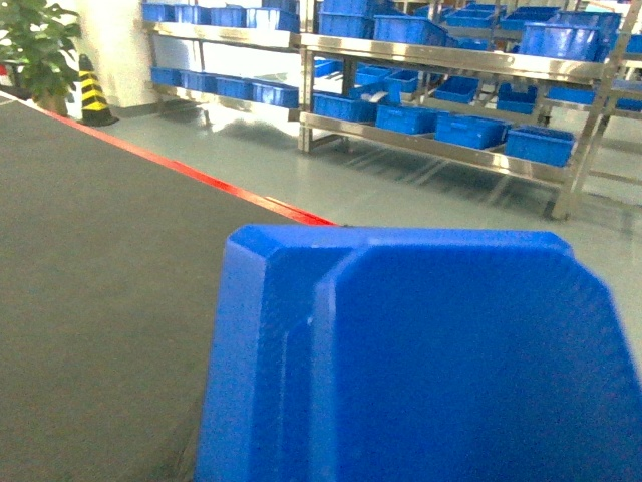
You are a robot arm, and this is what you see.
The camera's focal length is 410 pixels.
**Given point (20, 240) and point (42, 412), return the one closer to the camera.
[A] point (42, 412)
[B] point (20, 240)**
A

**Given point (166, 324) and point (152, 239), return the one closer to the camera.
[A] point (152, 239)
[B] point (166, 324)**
B

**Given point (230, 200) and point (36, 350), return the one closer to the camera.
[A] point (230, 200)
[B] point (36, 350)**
B

